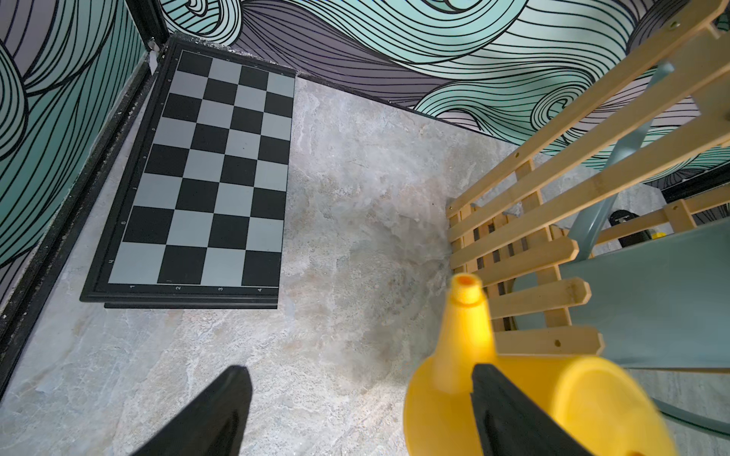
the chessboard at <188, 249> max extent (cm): 31.4
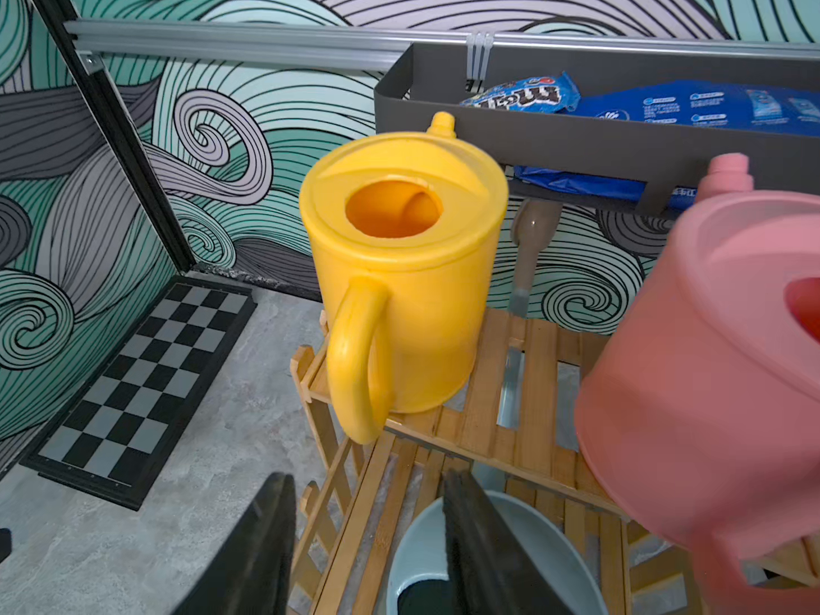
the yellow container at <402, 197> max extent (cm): 14.5
